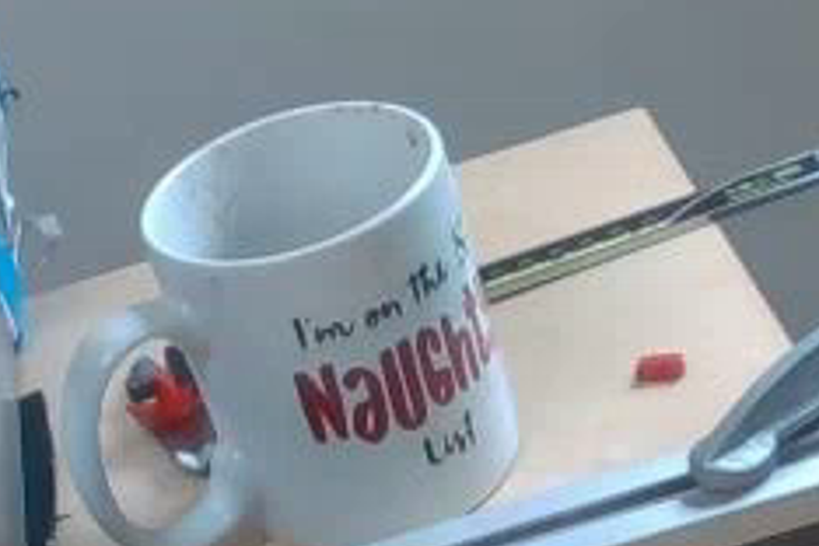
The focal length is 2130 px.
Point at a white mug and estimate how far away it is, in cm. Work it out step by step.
Location: (320, 299)
Endpoints: (64, 399), (479, 284)
Size in the image = sqrt((479 - 64)^2 + (399 - 284)^2) = 431 px
Actual size ≈ 11.2 cm
Depth = focal length * actual size / size in the image = 2130 * 11.2 / 431 = 55.4 cm
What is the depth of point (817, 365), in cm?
51.7
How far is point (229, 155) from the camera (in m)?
0.58
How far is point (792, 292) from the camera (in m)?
1.40
